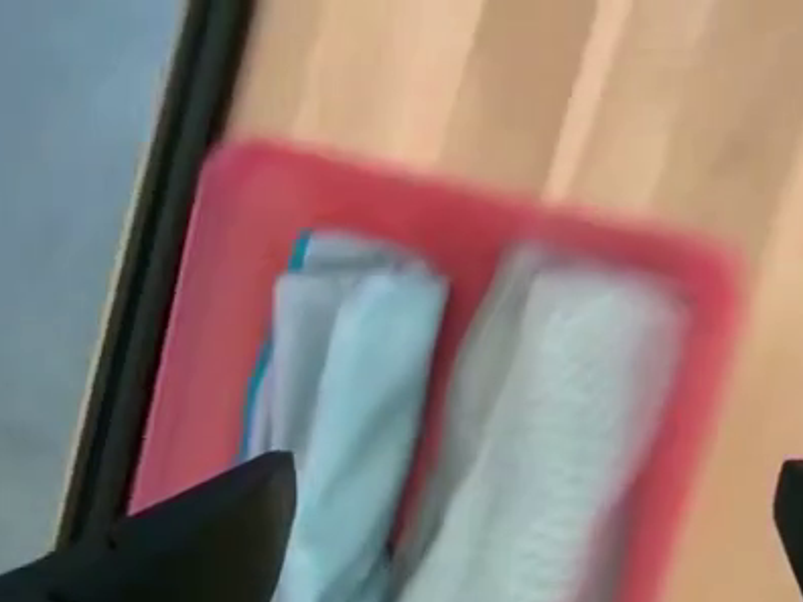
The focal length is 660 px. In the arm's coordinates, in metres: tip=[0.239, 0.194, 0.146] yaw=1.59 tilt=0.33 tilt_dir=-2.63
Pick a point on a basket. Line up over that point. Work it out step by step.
Basket: at (688, 406)
Where the gripper would land: (564, 408)
Error right in the image: about 0.048 m
Error up in the image: about -0.005 m
Image right, in the arm's axes = (cos(yaw), sin(yaw)) = (cos(1.59), sin(1.59)) = (-0.019, 1.000)
Image up, in the arm's axes = (-sin(yaw), cos(yaw)) = (-1.000, -0.019)
Move = error right * image right + error up * image up = 0.048 * (-0.019, 1.000) + (-0.005) * (-1.000, -0.019) = (0.004, 0.048) m
Goal = tip + move = (0.239, 0.194) + (0.004, 0.048) = (0.243, 0.242) m
Length of the move = sqrt(0.004^2 + 0.048^2) = 0.048 m
Already lined up (within 0.02 m)? 0.048 >= 0.02, so no
